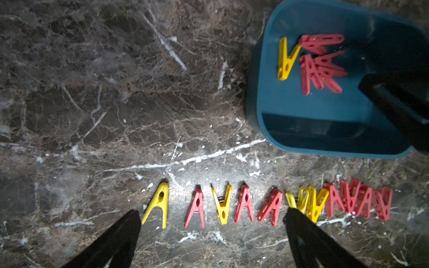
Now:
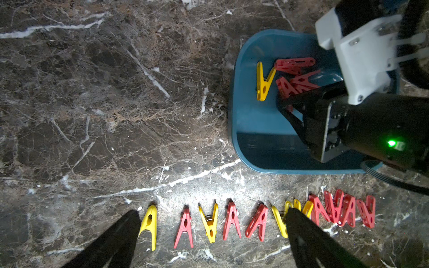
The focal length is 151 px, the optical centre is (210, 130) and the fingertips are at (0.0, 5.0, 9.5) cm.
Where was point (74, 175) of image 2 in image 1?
[84, 146]
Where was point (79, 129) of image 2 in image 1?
[91, 97]
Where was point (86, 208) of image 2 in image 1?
[96, 181]
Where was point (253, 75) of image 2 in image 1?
[275, 51]
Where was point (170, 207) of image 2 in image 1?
[182, 186]
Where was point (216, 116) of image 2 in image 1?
[234, 94]
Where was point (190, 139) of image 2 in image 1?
[205, 116]
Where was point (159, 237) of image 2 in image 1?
[169, 216]
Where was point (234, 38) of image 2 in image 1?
[257, 11]
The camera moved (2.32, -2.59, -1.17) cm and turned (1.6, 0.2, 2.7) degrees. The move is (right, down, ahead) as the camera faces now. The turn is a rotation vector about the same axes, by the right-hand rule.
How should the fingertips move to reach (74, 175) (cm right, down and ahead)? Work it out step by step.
In image 1: (84, 146)
Lens distortion: small, but non-square pixels can throw off triangulation
Depth: about 21.2 cm
Right of the camera: about -19.2 cm
Down from the camera: about 6.0 cm
From the fingertips = (right, down, depth) - fingertips = (-19.2, 6.0, 21.2) - (0.0, 5.0, 9.5) = (-19.2, 1.0, 11.7) cm
Between the fingers? no
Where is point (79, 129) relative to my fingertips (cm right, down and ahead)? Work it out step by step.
In image 1: (91, 97)
Lens distortion: small, but non-square pixels can throw off triangulation
Depth: about 21.1 cm
Right of the camera = (x - centre x) * depth / focal length = (79 - 210) * 21.1 / 151 = -18.3 cm
Down from the camera = (y - centre y) * depth / focal length = (129 - 130) * 21.1 / 151 = -0.1 cm
From the fingertips = (right, down, depth) - fingertips = (-18.3, -0.1, 21.1) - (0.0, 5.0, 9.5) = (-18.3, -5.1, 11.6) cm
Between the fingers? no
